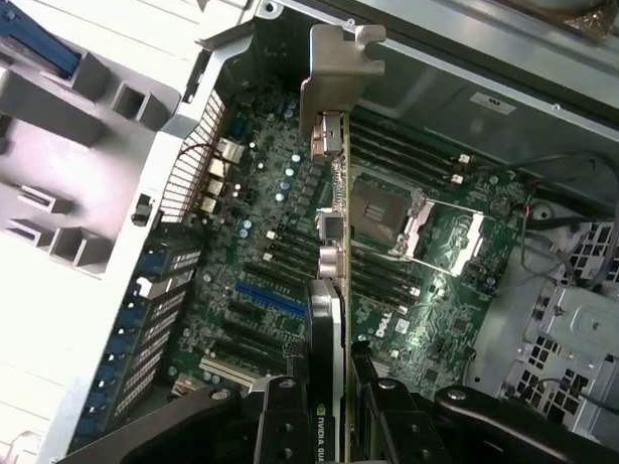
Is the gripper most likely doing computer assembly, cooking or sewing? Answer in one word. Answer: Assembly
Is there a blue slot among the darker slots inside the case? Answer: Yes, there is one.
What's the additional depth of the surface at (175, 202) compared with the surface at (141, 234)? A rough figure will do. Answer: Around 79 millimetres
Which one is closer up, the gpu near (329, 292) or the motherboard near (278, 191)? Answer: The gpu
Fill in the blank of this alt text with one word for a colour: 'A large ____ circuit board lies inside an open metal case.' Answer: Green
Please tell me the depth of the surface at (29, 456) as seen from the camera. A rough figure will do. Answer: Around 274 millimetres
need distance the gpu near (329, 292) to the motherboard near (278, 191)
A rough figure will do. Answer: Around 254 millimetres
